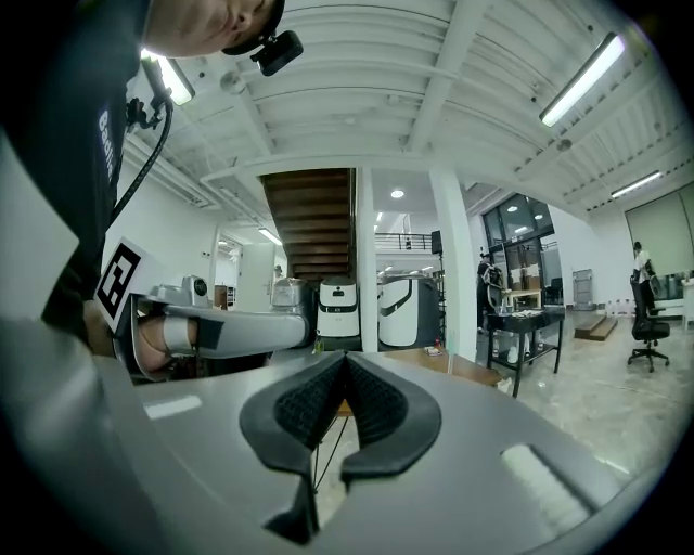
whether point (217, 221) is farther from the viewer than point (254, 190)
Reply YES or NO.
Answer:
YES.
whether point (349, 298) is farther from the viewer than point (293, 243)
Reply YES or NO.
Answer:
NO.
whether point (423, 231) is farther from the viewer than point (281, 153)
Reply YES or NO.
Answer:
YES.
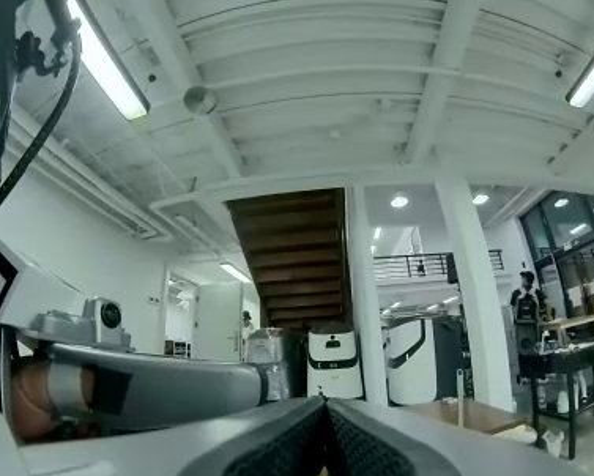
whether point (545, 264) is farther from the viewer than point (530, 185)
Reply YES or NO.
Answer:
YES.
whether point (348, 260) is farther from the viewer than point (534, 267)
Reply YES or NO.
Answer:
NO.
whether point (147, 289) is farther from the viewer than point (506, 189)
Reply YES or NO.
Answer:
NO.
